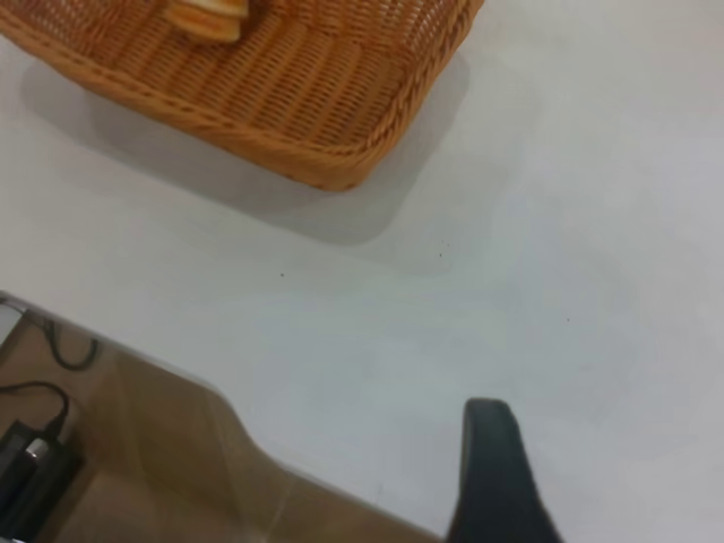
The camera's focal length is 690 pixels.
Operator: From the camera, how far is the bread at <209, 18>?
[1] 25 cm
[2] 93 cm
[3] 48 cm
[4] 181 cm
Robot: 3
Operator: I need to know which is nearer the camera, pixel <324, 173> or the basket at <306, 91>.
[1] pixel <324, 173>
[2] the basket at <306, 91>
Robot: 1
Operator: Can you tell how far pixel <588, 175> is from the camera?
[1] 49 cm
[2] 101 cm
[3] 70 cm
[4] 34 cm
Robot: 1
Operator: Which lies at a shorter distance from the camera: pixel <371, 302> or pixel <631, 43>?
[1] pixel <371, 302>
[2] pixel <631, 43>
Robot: 1
